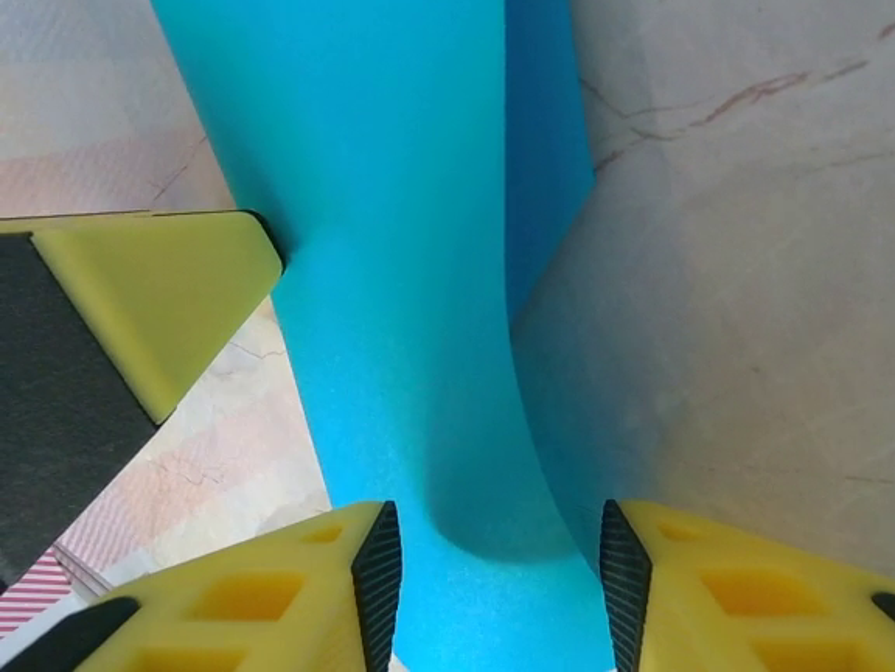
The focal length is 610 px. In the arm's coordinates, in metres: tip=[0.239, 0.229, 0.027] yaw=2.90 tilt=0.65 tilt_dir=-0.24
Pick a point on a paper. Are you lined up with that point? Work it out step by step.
Paper: pixel (389, 237)
Going straight down, the gripper lands at: (563, 465)
Gap right in the picture ≈ -0.036 m
Gap up in the picture ≈ 0.036 m
Picture right, in the arm's axes = (cos(yaw), sin(yaw)) = (cos(2.90), sin(2.90)) = (-0.971, 0.239)
Picture up, in the arm's axes = (-sin(yaw), cos(yaw)) = (-0.239, -0.971)
Move = gap right × picture right + gap up × picture up = -0.036 × (-0.971, 0.239) + 0.036 × (-0.239, -0.971) = (0.026, -0.044) m
Goal = tip + move = (0.239, 0.229) + (0.026, -0.044) = (0.265, 0.185) m
Distance to move = √(0.026² + (-0.044)²) = 0.051 m
Lined up (within 0.02 m)? 0.051 ≥ 0.02, so no
